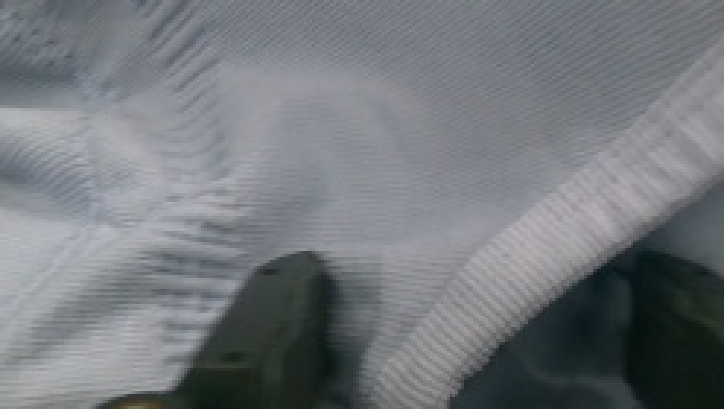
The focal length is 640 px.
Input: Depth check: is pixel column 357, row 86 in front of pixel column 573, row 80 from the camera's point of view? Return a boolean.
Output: False
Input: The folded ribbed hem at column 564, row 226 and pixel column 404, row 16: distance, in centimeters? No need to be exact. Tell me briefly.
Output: They're about 5 cm apart.
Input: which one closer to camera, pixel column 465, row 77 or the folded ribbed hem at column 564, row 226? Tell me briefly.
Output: That's the folded ribbed hem at column 564, row 226.
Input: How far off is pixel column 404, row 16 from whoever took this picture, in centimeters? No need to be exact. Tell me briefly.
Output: The depth is 11 cm.
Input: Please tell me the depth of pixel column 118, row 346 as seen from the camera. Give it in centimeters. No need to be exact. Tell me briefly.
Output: Depth: 11 cm.
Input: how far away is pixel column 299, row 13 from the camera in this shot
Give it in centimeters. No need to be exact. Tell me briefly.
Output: 13 cm.
